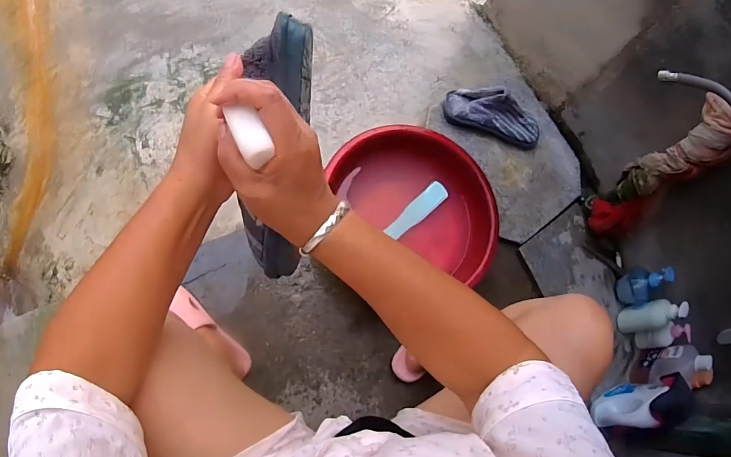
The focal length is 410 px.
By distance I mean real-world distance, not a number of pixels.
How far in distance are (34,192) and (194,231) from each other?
2.837 ft

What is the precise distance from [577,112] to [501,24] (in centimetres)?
35.3

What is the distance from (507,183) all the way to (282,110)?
0.831 meters

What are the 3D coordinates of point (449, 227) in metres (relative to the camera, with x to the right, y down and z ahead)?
(0.192, -0.002, 0.925)

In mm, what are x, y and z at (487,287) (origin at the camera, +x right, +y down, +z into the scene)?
(275, 133, 894)

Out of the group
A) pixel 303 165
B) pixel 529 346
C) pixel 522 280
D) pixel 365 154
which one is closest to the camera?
pixel 303 165

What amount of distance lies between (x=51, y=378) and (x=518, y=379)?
1.126 feet

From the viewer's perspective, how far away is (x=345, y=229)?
12.67 inches

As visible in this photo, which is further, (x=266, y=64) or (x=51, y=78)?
(x=51, y=78)

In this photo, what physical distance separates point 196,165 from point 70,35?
3.360 feet

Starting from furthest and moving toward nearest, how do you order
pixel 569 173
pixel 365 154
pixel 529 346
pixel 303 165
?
pixel 569 173 → pixel 365 154 → pixel 529 346 → pixel 303 165

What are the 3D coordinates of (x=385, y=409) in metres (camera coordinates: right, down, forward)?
(0.049, 0.373, 0.799)

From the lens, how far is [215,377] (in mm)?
401

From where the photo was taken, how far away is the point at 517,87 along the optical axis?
1.088 metres

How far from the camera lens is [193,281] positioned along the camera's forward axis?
78.6 centimetres

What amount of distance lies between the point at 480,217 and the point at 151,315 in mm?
706

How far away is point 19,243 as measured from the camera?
796 mm

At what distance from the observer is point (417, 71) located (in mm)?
1077

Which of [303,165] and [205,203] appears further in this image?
[205,203]

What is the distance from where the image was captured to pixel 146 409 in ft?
1.059

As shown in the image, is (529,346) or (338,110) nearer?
(529,346)

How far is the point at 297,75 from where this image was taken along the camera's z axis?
35.9 cm

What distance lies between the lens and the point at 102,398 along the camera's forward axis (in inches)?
9.42
